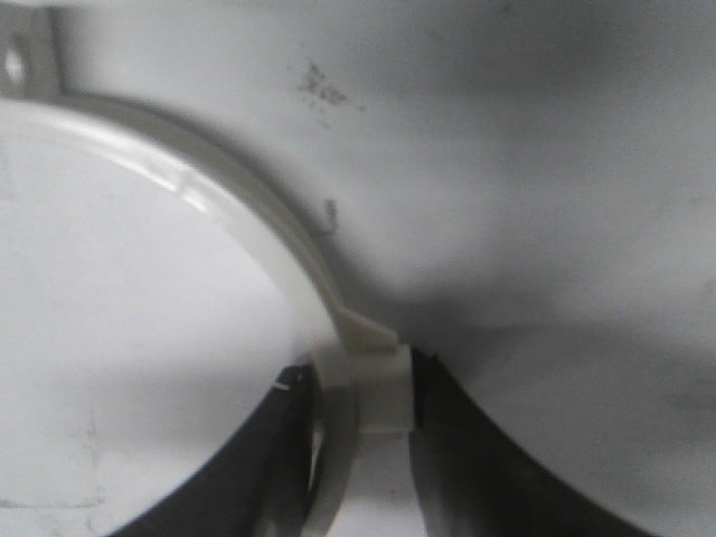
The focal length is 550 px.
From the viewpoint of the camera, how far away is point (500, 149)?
0.379 feet

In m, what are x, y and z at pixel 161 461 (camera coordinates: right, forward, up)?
(-0.047, 0.136, -0.050)

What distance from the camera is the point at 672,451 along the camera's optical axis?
0.136 m

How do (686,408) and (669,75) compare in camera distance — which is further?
(686,408)

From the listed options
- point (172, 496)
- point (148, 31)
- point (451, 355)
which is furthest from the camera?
point (451, 355)

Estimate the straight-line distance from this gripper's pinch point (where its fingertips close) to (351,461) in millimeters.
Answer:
13

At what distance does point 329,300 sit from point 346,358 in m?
0.012

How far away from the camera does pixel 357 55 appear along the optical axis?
110mm

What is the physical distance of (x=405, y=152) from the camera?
0.115 m

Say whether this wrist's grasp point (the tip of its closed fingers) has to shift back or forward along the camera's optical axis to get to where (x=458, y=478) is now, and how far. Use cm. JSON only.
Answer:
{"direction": "back", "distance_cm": 3.9}

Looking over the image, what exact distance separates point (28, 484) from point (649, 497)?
6.11 inches

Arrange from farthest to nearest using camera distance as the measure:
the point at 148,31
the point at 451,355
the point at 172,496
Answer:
the point at 451,355 → the point at 148,31 → the point at 172,496

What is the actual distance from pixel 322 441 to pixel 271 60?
0.258 ft

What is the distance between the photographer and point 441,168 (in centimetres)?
11.6

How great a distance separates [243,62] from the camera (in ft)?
0.360

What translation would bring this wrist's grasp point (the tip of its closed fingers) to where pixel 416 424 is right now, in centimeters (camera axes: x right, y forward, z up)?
(0.9, -0.9, -0.1)

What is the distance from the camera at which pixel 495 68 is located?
0.111 m

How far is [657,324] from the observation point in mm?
127

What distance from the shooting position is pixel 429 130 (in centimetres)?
11.4

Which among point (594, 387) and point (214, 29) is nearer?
point (214, 29)

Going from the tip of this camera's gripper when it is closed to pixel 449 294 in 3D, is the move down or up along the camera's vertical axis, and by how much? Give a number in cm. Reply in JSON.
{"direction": "up", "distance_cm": 2.3}

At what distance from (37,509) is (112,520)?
1.9 cm

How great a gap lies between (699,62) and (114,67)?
0.116 meters

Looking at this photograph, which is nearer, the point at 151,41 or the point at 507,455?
the point at 507,455

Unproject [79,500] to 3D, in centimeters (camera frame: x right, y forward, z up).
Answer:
(-6.9, 13.9, -6.1)

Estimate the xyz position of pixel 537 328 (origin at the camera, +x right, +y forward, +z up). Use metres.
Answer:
(0.042, 0.127, -0.017)

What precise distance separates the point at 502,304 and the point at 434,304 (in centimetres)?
1.5
